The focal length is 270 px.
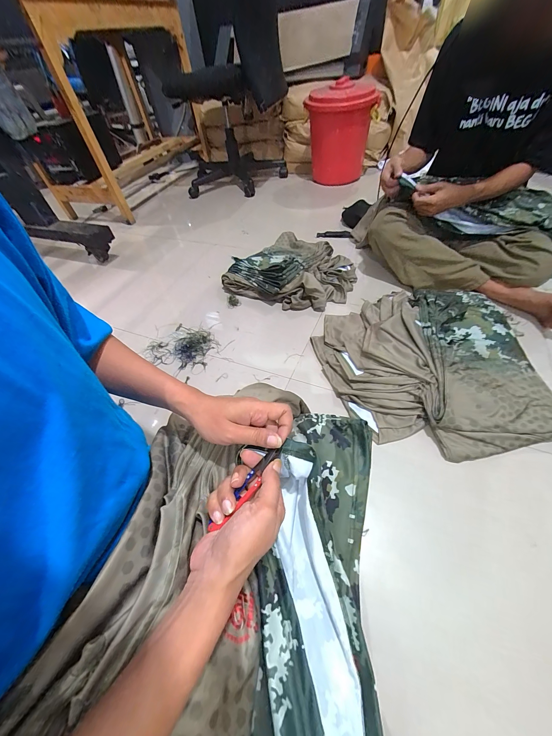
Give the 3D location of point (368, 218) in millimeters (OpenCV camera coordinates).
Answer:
(360, -583, 1039)

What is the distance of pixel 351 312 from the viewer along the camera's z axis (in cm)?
83.0

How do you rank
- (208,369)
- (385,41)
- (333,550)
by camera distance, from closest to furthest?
(333,550) → (208,369) → (385,41)

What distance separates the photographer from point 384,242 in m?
0.847

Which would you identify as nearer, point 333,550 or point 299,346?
point 333,550

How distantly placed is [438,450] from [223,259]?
1.000 meters

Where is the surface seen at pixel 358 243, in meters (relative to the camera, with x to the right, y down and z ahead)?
(0.338, -0.506, 1.084)

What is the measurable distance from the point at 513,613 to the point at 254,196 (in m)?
1.716

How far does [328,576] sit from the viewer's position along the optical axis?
1.152 feet

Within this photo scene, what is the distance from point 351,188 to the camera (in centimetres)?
142.8

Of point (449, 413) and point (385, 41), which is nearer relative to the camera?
point (449, 413)

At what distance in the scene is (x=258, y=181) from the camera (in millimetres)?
1613

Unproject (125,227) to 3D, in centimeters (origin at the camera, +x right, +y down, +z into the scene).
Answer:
(-76.0, -71.1, 134.3)

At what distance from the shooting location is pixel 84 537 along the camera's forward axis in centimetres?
23.4

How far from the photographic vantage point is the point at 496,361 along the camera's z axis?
2.099 feet

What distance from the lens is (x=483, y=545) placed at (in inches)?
17.99

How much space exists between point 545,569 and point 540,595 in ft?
0.132

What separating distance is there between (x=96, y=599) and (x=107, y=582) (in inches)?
0.53

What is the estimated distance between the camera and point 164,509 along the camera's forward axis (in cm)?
31.6

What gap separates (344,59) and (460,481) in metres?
1.800

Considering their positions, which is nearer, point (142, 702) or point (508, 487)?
point (142, 702)

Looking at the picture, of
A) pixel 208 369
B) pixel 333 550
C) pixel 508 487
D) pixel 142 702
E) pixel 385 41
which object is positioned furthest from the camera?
pixel 385 41

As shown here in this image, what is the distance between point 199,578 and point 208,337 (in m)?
0.652
